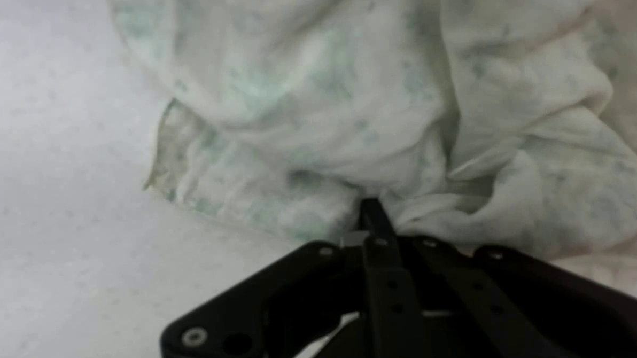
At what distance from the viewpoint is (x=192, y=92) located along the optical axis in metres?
0.135

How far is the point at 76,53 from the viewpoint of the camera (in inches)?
5.23

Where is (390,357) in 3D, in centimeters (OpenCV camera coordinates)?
(1.3, 3.3, 7.2)

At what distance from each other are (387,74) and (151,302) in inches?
6.15

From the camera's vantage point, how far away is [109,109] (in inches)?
5.65

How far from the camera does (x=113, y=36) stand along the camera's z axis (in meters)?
0.131

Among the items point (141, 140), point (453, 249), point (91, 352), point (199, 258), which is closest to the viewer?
point (453, 249)

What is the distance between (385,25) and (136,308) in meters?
0.175

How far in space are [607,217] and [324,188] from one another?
0.314 ft

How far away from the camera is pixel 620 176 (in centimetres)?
12.9

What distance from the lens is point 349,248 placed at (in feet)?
0.436

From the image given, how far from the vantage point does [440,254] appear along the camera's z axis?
122 mm

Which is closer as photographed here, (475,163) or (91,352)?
(475,163)

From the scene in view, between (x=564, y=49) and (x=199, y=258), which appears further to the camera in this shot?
(x=199, y=258)

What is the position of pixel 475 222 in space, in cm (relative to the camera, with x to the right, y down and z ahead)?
(5.1, 1.4, 12.7)

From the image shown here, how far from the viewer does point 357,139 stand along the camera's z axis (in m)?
0.139

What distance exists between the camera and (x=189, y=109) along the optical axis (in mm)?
147

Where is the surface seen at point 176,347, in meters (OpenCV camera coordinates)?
(-0.029, 0.035, 0.080)

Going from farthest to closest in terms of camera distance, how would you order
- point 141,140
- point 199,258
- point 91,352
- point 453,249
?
point 91,352
point 199,258
point 141,140
point 453,249

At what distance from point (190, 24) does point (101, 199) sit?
84 millimetres

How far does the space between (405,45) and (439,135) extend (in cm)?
3.4
